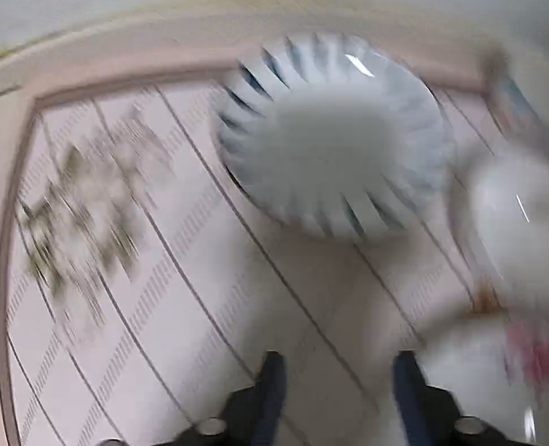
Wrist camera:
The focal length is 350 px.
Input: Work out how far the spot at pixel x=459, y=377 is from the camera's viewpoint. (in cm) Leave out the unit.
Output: 20.7
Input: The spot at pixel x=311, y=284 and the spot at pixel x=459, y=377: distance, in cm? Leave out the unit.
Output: 13.0
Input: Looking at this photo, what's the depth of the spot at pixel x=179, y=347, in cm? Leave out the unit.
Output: 24.1
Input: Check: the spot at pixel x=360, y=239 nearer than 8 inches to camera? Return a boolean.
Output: False
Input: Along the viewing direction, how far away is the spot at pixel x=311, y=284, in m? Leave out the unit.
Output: 0.256
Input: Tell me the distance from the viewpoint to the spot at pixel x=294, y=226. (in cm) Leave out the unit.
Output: 26.9
